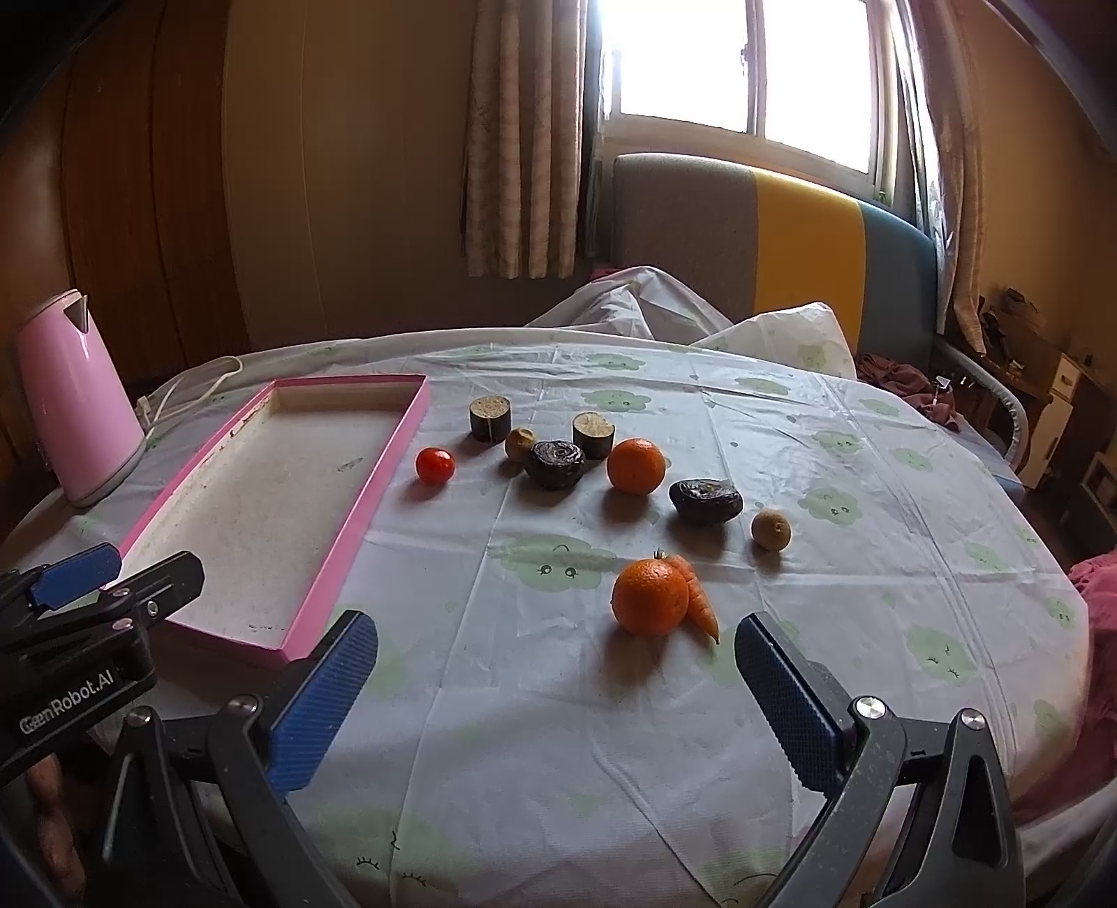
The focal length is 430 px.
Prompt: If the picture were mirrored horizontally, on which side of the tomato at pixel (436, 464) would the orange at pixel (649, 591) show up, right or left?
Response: left

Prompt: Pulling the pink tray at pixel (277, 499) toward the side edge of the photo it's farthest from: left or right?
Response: right

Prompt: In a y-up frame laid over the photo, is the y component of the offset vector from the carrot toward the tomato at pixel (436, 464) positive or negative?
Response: positive

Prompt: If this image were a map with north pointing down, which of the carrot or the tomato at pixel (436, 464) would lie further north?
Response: the carrot

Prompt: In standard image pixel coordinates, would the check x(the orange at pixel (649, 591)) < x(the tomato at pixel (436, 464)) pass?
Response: no

